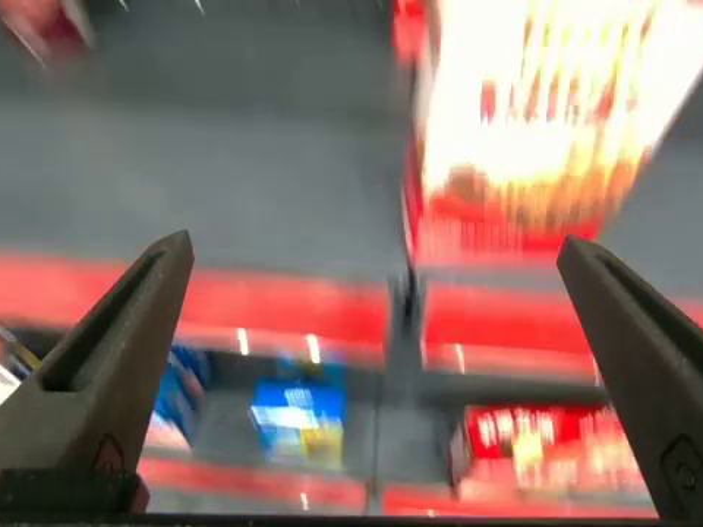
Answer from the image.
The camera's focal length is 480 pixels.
Do you think point (237, 429) or point (195, 193) is closer to the camera?
Answer: point (195, 193)
Do you think point (554, 28) or point (51, 76) is closer to the camera?
Answer: point (554, 28)
Estimate how far from the lens point (343, 314) is. Answer in centimeters.
Answer: 27
Compute the depth of point (476, 352) in camera coordinates. Answer in centimeters.
Answer: 27
